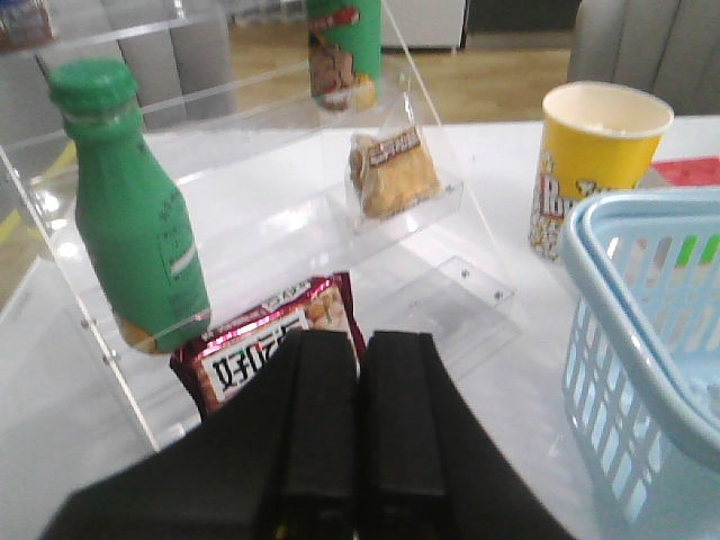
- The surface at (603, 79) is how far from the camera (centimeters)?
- 154.0 centimeters
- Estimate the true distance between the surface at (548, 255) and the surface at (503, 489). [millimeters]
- 591 millimeters
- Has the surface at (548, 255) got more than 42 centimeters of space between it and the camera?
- Yes
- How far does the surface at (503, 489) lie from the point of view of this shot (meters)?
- 0.072 meters
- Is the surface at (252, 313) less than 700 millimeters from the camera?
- Yes
